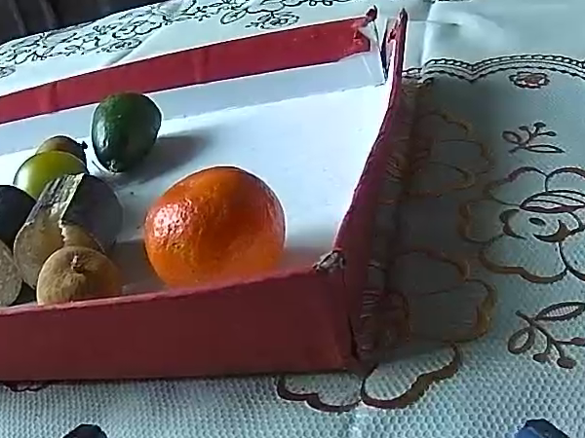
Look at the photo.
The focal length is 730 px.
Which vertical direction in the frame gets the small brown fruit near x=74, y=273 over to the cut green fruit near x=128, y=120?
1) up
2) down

1

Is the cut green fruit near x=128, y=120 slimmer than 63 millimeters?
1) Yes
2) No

1

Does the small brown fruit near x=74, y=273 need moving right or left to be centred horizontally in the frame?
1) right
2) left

1

